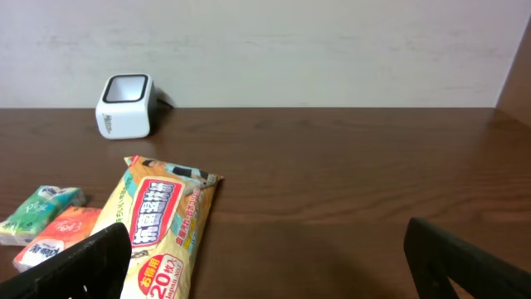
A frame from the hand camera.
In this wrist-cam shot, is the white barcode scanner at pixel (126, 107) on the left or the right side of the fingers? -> left
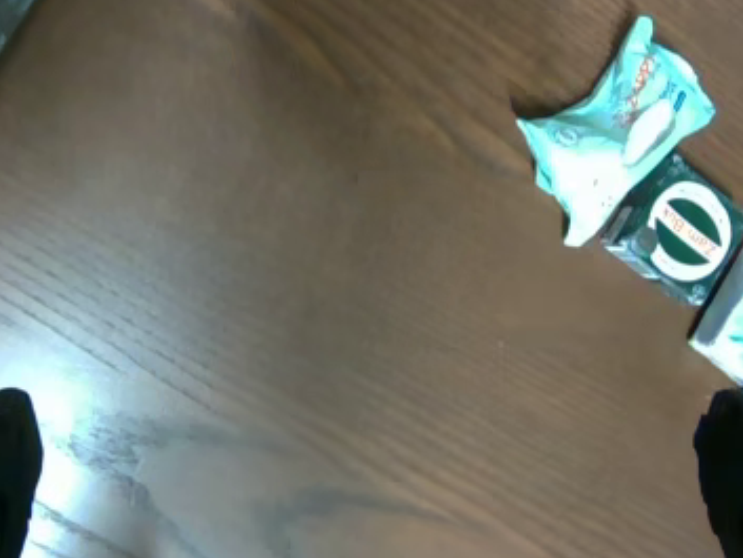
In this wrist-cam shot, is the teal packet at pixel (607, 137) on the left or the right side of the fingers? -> right
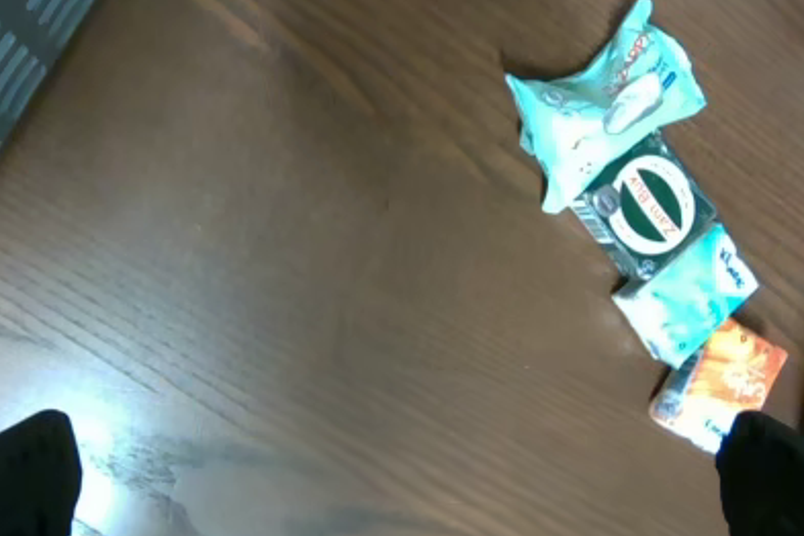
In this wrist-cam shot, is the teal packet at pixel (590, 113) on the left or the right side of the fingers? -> right
